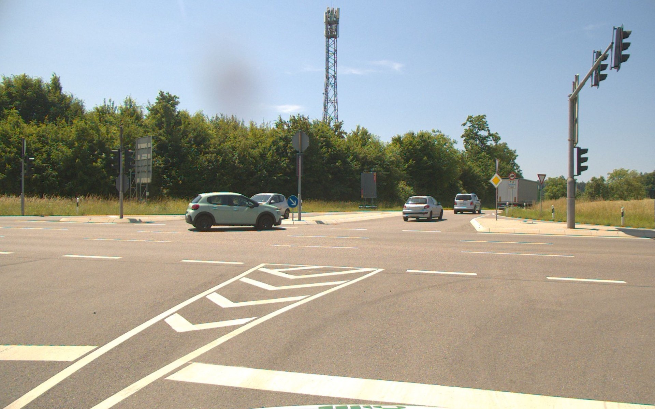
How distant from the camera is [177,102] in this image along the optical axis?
6002 centimetres

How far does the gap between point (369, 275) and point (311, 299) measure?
3.02m

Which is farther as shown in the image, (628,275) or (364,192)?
(364,192)

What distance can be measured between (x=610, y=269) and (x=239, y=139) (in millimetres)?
48226

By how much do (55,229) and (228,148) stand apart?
3836 centimetres

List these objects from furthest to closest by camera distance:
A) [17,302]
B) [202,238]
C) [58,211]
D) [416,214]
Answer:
1. [58,211]
2. [416,214]
3. [202,238]
4. [17,302]

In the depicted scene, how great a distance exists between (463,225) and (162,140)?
38.9 meters

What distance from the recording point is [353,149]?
2692 inches

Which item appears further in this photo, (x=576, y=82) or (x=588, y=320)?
(x=576, y=82)

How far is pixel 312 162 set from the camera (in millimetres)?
62296

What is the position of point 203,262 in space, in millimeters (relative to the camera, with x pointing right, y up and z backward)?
(-3018, -1366, -12849)

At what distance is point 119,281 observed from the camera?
9979 millimetres

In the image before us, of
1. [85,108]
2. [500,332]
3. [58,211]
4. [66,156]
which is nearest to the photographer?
[500,332]

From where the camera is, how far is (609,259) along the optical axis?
14.5 meters

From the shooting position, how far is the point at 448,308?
26.1ft

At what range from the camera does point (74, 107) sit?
56.5m

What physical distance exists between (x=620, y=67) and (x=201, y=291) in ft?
48.9

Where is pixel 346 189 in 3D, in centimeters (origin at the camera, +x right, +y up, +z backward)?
(163, 135, -6595)

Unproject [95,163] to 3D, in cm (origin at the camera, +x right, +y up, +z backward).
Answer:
(-2169, 330, -5031)

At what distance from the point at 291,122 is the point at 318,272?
53697 millimetres

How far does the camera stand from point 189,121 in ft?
187

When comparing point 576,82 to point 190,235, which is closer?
point 190,235

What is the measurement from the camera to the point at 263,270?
11.7 meters
